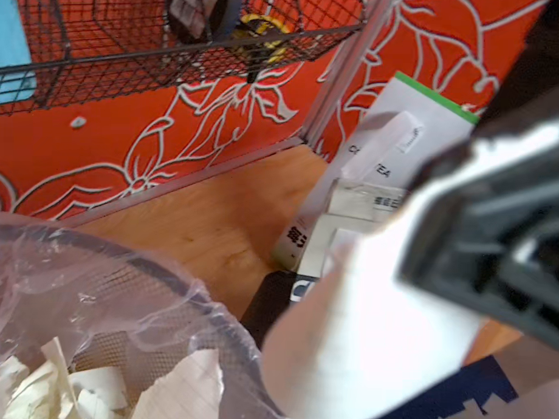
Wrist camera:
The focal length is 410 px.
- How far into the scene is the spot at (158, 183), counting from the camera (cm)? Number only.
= 66.3
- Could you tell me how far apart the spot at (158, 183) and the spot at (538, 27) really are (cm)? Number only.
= 59.8
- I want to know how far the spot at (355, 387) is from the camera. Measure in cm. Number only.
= 8.0
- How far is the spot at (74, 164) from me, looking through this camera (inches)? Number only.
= 19.5
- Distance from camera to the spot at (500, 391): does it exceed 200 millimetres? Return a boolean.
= True
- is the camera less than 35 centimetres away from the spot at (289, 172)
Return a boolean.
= False
